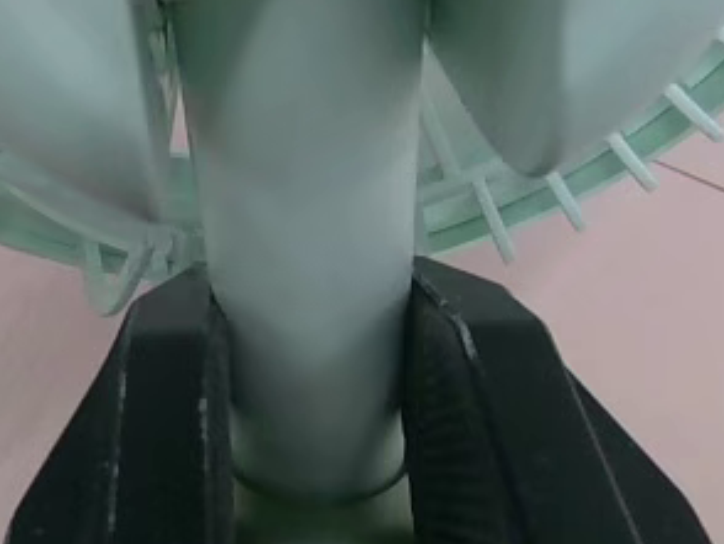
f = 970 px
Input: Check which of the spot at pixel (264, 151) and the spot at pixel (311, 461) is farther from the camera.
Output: spot at pixel (311, 461)
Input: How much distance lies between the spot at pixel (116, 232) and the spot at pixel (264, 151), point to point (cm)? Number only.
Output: 3.3
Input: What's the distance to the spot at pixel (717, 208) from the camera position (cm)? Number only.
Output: 27.9
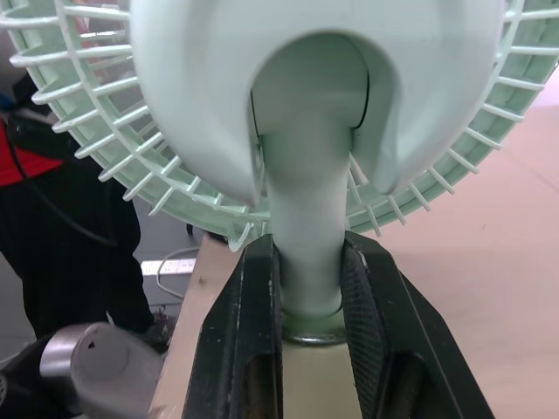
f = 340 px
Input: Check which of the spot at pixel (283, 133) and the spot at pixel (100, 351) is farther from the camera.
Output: spot at pixel (100, 351)
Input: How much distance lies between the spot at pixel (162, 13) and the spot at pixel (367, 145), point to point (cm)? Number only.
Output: 4.0
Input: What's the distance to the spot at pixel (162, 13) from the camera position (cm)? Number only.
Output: 5.1
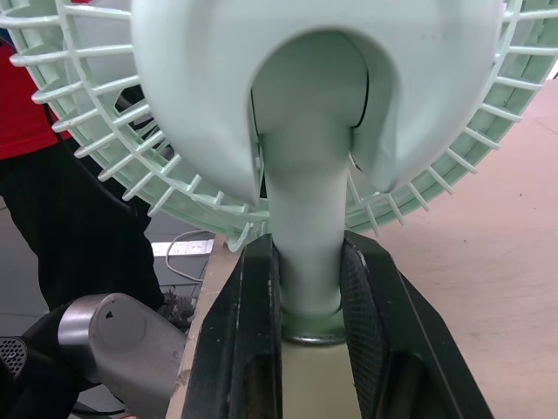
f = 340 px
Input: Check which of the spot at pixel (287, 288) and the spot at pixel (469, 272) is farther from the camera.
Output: spot at pixel (469, 272)
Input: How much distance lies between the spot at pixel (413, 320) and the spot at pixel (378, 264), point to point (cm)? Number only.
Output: 1.4
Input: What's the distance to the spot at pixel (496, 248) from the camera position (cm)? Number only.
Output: 25.2
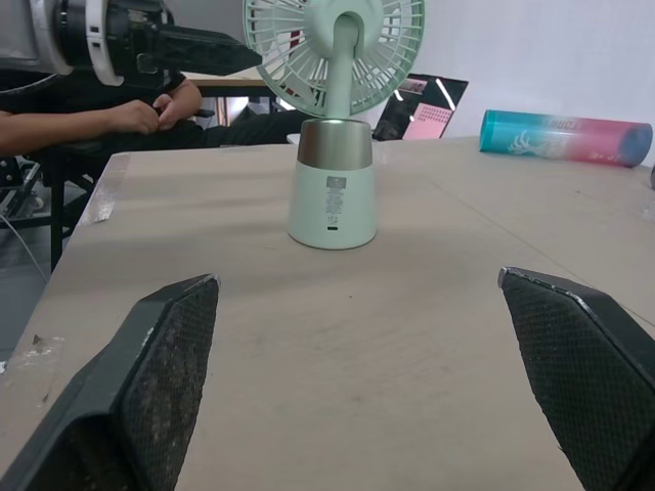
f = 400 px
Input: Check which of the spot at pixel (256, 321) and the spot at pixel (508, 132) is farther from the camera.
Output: spot at pixel (508, 132)
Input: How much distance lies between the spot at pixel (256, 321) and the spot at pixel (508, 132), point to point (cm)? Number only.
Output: 54.1
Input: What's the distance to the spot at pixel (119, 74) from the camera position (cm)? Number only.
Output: 29.0
